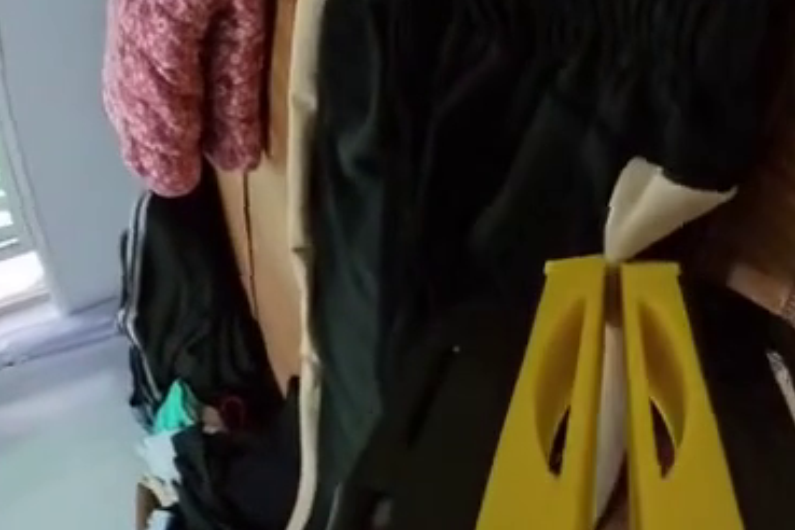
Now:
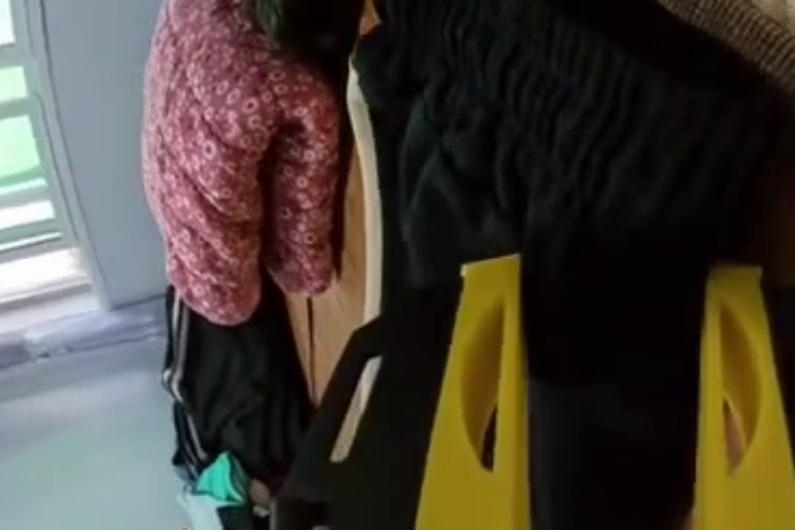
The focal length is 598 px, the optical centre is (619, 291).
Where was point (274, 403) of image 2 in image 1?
[220, 328]
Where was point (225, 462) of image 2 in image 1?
[177, 390]
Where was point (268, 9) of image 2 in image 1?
out of view
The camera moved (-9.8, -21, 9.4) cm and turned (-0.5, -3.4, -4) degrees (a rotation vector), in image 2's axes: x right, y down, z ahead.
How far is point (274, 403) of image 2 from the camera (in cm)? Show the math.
Match in image 1: (220, 328)
Lens distortion: too large to triangulate
Depth by eye ≈ 105.6 cm
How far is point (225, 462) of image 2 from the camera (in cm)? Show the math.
Match in image 1: (177, 390)
Lens distortion: too large to triangulate
Depth by eye ≈ 105.6 cm
